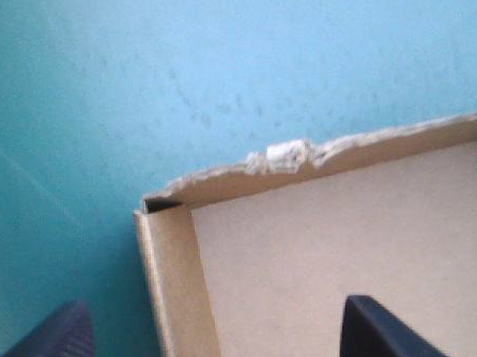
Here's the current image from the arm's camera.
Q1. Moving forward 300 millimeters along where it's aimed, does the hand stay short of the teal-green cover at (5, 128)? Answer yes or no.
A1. no

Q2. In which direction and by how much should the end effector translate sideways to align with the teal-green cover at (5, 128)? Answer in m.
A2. left: 0.100 meters

